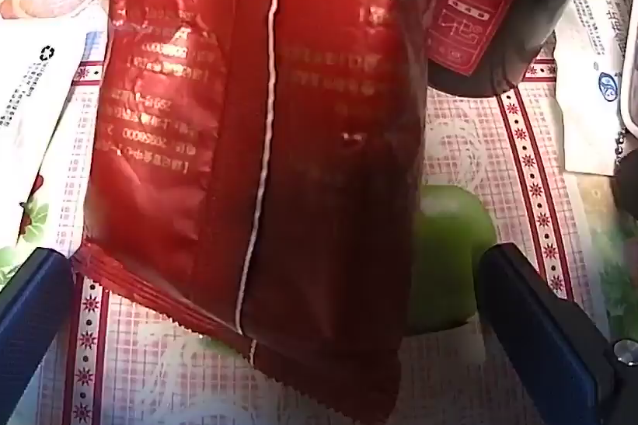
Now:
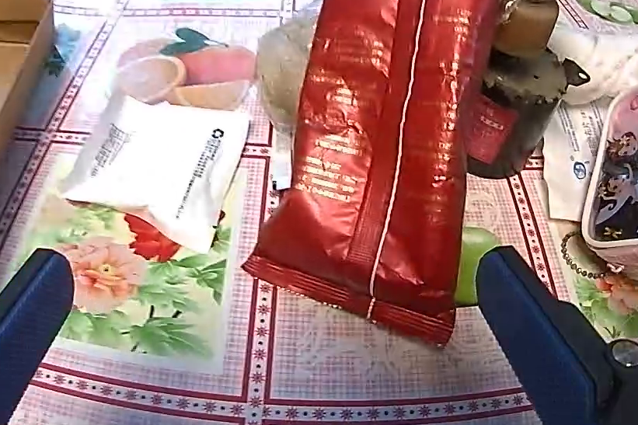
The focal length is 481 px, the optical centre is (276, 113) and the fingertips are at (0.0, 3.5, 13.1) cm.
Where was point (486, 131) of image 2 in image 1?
[459, 23]
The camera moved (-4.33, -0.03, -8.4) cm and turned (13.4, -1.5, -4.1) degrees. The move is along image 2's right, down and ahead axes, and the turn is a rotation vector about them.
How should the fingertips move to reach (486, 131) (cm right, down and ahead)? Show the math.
Match in image 1: (459, 23)
Lens distortion: too large to triangulate
Estimated depth: about 20.3 cm
Right of the camera: about 9.5 cm
Down from the camera: about 0.8 cm
From the fingertips = (right, down, depth) - fingertips = (9.5, 0.8, 20.3) - (0.0, 3.5, 13.1) = (9.5, -2.7, 7.2) cm
Between the fingers? no
